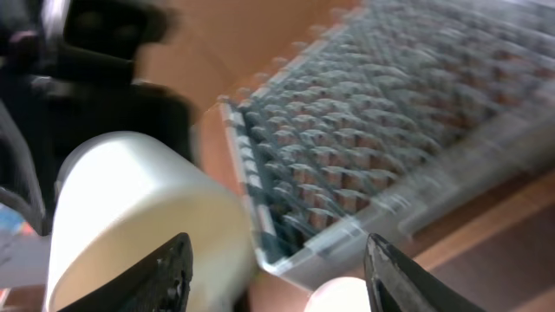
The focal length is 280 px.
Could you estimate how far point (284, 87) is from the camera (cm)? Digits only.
68.7
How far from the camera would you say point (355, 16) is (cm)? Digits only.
61.6
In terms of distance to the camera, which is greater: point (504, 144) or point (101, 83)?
point (504, 144)
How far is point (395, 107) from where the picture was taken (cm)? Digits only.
46.4
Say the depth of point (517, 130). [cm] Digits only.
27.6
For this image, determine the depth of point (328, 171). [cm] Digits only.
48.4
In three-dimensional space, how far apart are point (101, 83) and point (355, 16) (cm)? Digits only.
59.1
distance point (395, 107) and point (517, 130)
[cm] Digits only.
19.9
